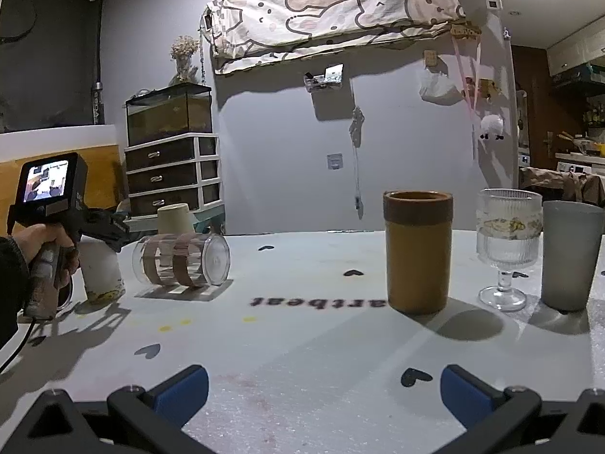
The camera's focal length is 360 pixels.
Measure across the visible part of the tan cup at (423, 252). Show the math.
True span ≈ 6.6 cm
Edges: (386, 252), (450, 252)
Span in pixels = 450 − 386 = 64 px
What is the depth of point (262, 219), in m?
1.390
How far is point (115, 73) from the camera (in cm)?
126.8
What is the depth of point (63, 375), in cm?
27.4
